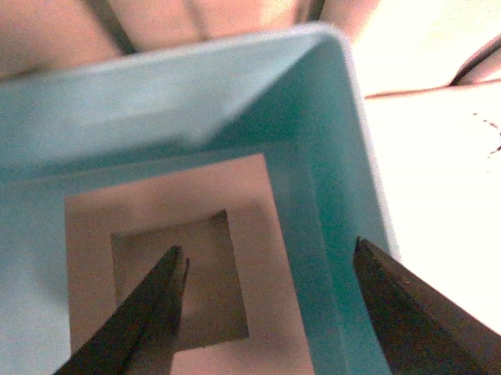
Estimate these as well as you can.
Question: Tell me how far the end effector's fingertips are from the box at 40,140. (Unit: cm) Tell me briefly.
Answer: Around 15.3 centimetres, I'd say.

